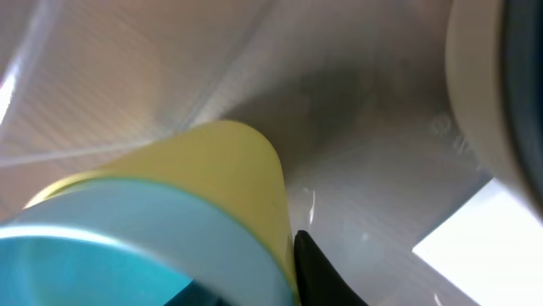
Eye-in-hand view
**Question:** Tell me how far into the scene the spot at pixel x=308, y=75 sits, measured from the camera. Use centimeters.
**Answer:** The depth is 14.1 cm.

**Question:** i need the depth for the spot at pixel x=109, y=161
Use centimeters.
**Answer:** Roughly 17.3 cm from the viewpoint.

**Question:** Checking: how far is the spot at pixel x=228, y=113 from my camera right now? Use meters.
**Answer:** Approximately 0.153 m.

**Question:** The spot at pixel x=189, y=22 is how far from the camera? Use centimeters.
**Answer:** Around 14.5 cm.

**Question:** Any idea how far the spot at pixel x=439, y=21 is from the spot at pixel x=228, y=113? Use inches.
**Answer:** 4.4 in

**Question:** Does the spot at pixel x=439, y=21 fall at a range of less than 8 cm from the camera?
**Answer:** No

